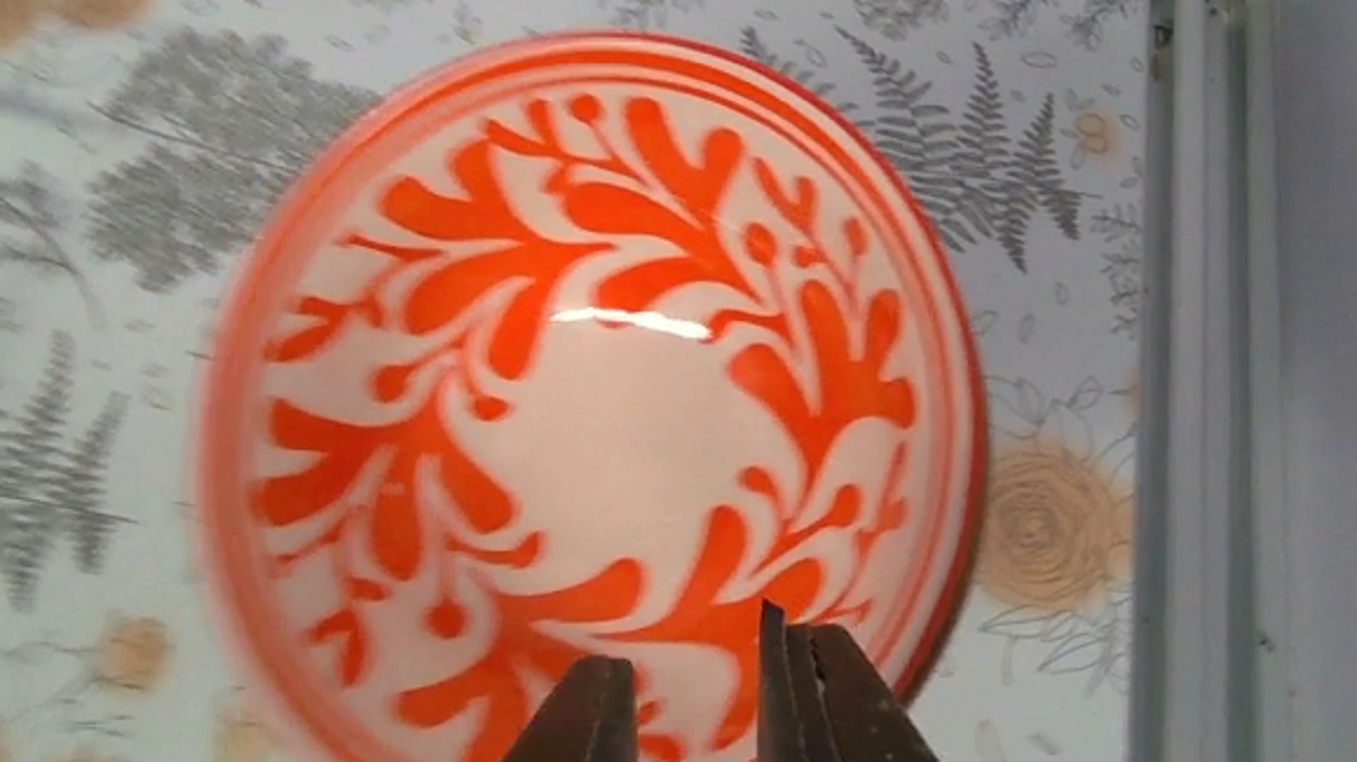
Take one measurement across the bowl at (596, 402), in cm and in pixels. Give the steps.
Real size ≈ 11.4 cm
Edge pixels: (202, 413), (977, 477)
Apparent size = √((977 - 202)² + (477 - 413)²) = 778 px
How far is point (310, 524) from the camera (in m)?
0.158
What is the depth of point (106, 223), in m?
0.299
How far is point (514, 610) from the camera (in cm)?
16.8
